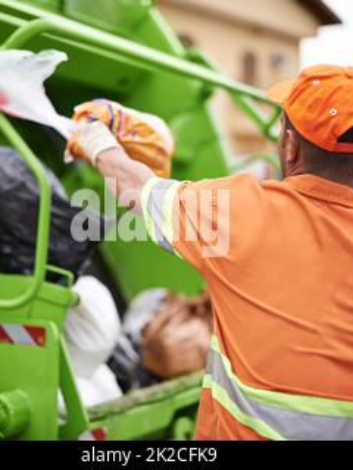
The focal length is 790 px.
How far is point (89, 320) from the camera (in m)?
2.879
